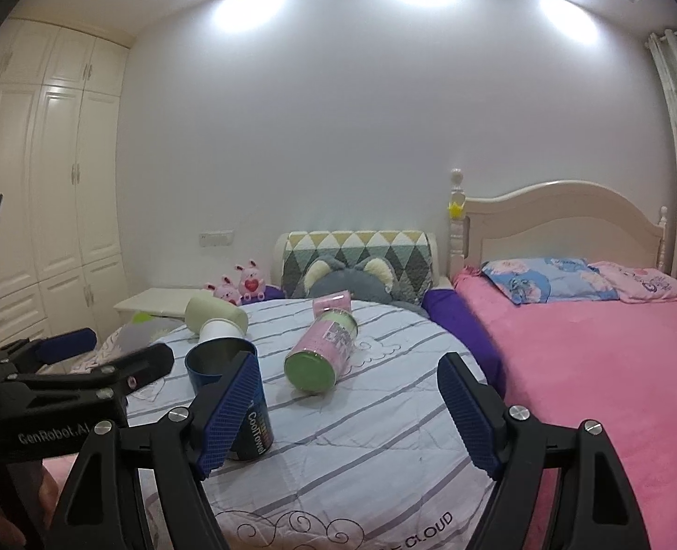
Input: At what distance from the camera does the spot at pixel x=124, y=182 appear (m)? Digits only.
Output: 1.57
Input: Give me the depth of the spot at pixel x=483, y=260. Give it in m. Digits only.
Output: 1.30
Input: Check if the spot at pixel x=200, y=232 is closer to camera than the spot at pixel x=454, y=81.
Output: No.
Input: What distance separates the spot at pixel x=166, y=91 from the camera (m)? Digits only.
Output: 1.34
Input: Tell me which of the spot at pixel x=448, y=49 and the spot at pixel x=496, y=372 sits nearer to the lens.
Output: spot at pixel x=496, y=372
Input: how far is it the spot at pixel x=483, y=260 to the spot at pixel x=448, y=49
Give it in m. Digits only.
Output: 1.13
